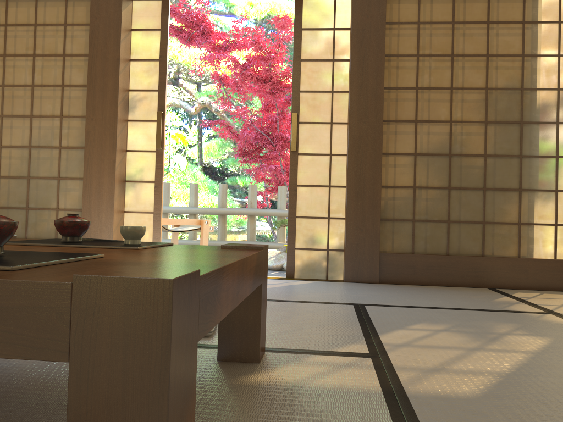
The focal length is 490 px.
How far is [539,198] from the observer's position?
3.59 m

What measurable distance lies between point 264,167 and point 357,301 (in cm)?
389

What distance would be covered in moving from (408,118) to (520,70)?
2.92 feet

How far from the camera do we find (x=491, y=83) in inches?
143

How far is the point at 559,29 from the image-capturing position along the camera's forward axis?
142 inches

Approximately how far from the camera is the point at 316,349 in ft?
5.37

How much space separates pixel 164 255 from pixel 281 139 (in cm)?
598

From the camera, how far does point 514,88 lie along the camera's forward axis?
3.62 meters

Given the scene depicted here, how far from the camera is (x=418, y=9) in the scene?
3703mm

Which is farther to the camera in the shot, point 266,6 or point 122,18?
point 266,6

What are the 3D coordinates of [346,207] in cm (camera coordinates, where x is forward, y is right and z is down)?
(364, 48, -2)

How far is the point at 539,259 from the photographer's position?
353cm

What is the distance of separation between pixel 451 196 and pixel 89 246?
295 centimetres

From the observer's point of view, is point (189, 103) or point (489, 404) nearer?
point (489, 404)

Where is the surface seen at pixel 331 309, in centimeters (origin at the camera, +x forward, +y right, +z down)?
(243, 25, 49)

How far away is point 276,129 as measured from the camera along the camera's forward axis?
23.1 ft

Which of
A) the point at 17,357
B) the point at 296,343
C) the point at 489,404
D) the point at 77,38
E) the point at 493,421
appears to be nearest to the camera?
the point at 17,357

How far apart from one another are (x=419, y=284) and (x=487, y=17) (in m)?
2.06

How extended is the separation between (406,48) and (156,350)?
3585 millimetres

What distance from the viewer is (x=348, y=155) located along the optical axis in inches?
143

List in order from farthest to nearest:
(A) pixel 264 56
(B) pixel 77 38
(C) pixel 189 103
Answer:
(C) pixel 189 103 → (A) pixel 264 56 → (B) pixel 77 38

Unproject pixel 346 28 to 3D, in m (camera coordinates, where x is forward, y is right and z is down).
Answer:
(3.85, 0.51, -1.44)

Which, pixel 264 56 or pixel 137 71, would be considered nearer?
pixel 137 71
